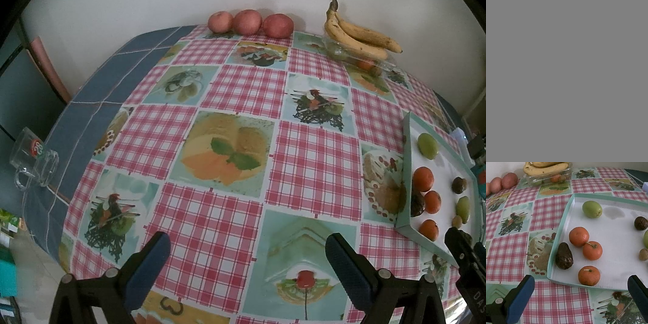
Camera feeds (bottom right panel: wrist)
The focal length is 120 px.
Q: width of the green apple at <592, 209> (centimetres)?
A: 4.7
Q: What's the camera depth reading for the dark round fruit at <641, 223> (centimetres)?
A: 23.8
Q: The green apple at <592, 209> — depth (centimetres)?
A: 25.6
